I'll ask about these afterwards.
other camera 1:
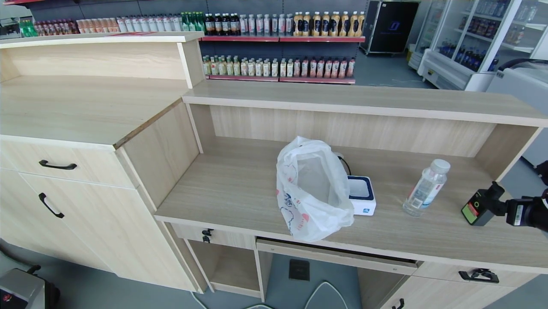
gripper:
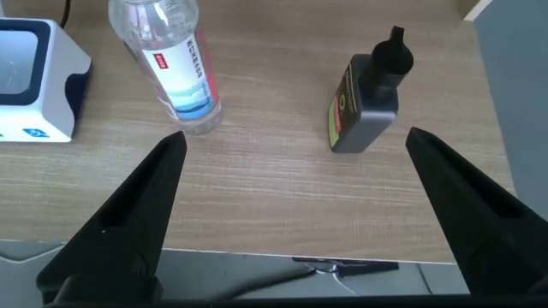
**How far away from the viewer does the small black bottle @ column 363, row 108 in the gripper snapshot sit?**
225 millimetres.

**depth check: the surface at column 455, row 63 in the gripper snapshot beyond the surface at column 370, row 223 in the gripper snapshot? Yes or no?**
Yes.

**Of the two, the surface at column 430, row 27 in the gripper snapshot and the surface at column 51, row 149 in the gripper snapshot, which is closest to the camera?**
The surface at column 51, row 149 in the gripper snapshot.

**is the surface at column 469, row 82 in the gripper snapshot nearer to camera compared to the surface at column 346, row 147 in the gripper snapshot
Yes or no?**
No.

